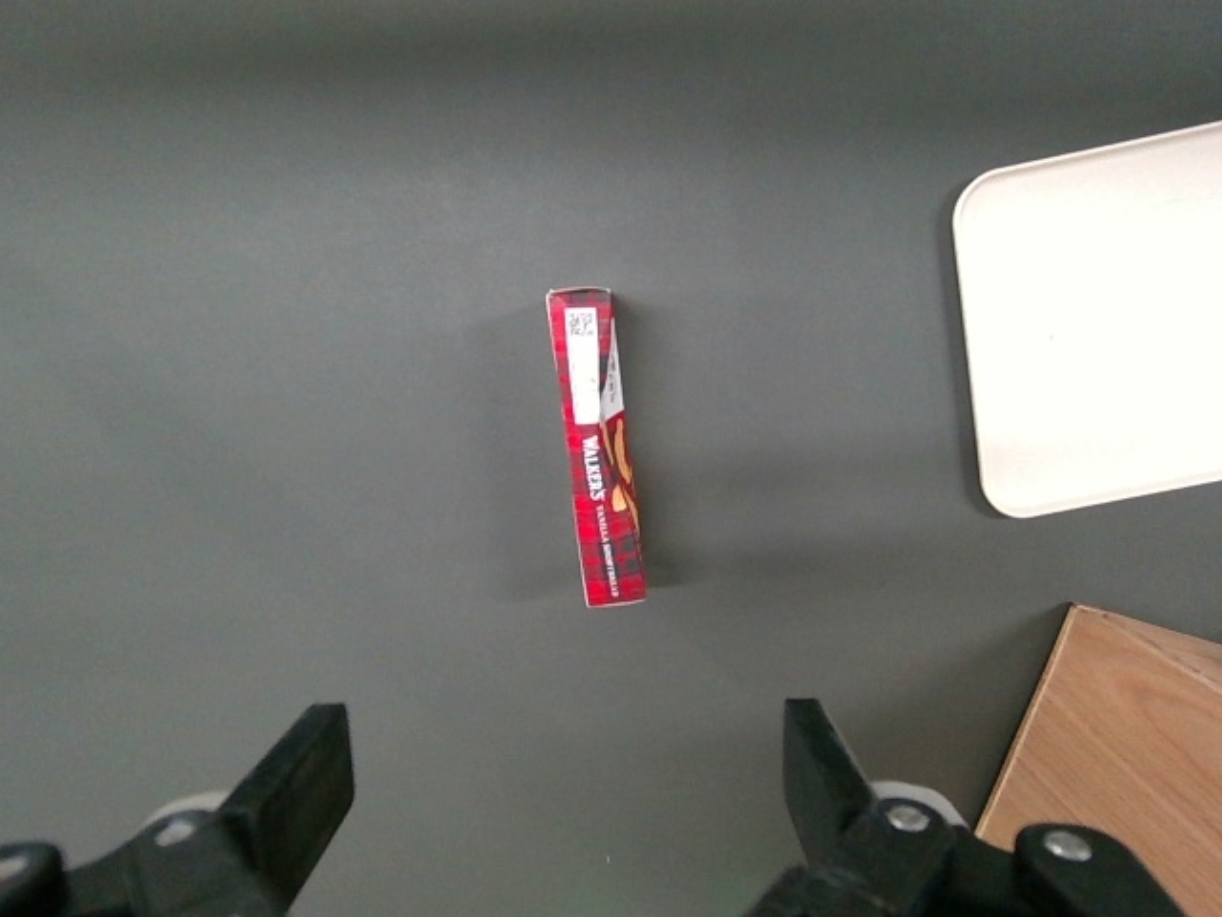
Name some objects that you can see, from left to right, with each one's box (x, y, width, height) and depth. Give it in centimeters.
- red plaid Walkers box: [546, 288, 99, 320]; 46.4 cm
- white plastic tray: [953, 122, 269, 396]; 55.2 cm
- wooden block: [978, 606, 244, 309]; 52.0 cm

